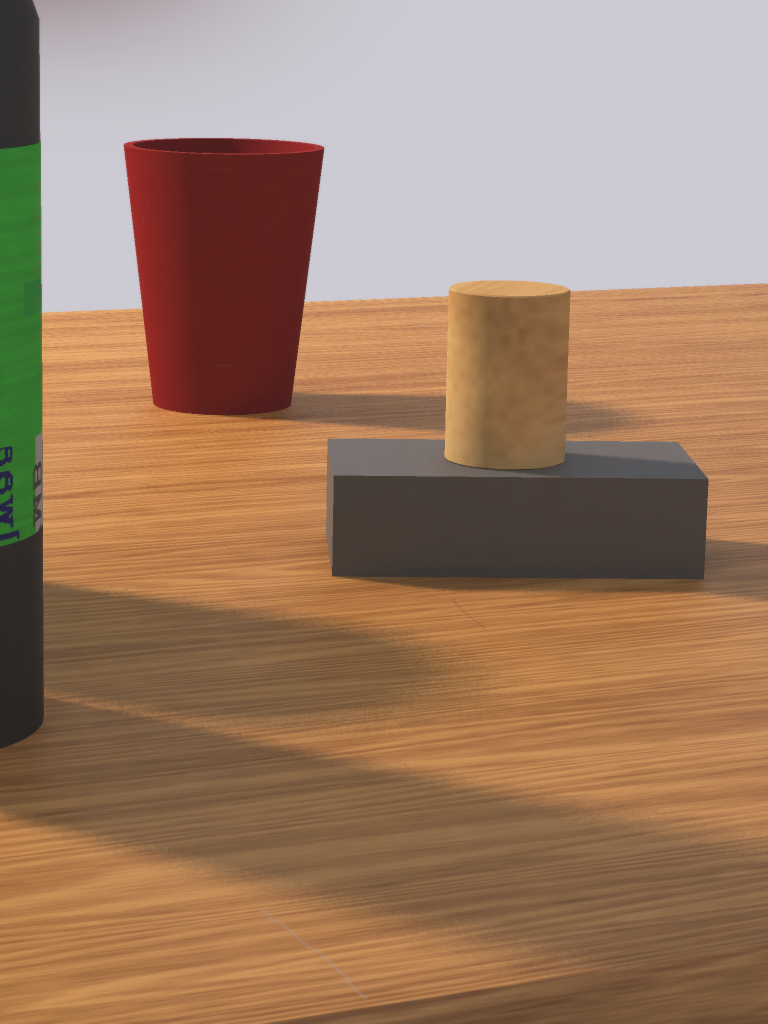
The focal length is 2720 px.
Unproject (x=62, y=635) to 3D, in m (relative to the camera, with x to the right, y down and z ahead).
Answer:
(-0.072, 0.028, 0.610)

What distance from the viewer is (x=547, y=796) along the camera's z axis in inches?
19.84

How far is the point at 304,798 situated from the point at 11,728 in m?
0.065

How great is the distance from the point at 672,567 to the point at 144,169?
10.82 inches

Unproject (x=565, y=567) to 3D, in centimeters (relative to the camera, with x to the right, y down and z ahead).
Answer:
(4.5, 1.4, 67.2)

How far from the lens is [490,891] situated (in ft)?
1.488

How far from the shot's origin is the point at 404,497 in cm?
66.6

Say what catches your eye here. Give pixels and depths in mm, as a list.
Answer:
- cup (223,267): 869 mm

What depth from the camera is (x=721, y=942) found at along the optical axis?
43.3 cm

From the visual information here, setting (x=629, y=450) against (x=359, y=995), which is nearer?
(x=359, y=995)

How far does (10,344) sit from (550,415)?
0.649ft

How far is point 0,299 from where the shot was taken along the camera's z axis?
50.8cm

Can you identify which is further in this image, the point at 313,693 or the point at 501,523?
the point at 501,523

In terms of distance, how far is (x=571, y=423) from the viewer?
0.883 metres

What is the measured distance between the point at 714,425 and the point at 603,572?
0.730 ft

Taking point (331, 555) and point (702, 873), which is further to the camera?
point (331, 555)

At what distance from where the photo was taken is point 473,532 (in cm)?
66.9

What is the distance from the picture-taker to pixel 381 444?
0.705 meters
